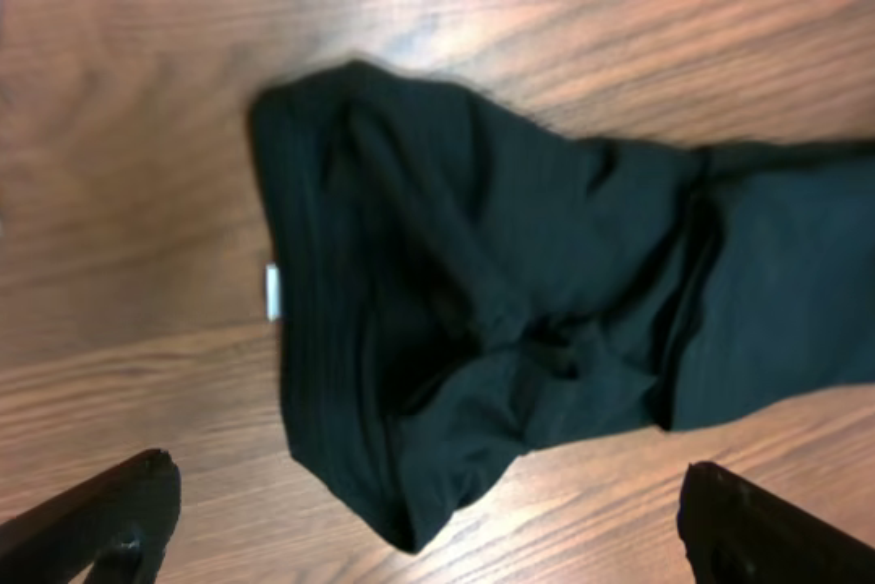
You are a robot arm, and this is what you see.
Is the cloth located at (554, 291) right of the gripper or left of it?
Right.
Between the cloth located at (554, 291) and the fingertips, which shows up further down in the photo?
The fingertips.
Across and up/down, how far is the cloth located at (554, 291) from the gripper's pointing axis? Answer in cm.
6.2 cm right, then 4.3 cm down.
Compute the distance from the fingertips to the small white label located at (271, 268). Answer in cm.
18.4 cm.
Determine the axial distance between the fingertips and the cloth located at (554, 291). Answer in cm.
16.8 cm.
